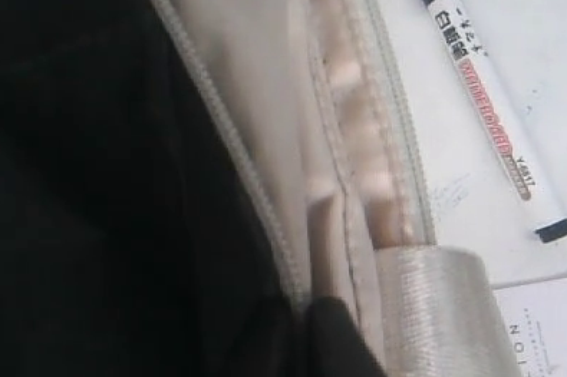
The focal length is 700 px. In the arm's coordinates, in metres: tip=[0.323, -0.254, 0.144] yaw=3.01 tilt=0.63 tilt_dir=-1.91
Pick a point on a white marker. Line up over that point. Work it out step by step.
White marker: pixel (481, 78)
Where the gripper would land: (238, 348)
Gap right in the picture ≈ 0.089 m
Gap up in the picture ≈ 0.100 m
Picture right, in the arm's axes = (cos(yaw), sin(yaw)) = (cos(3.01), sin(3.01)) = (-0.991, 0.131)
Picture up, in the arm's axes = (-sin(yaw), cos(yaw)) = (-0.131, -0.991)
Move = gap right × picture right + gap up × picture up = 0.089 × (-0.991, 0.131) + 0.100 × (-0.131, -0.991) = (-0.101, -0.087) m
New position = tip + move = (0.323, -0.254) + (-0.101, -0.087) = (0.222, -0.341) m
Distance to move = √((-0.101)² + (-0.087)²) = 0.133 m
Lined up already (within 0.02 m)? 0.133 ≥ 0.02, so no
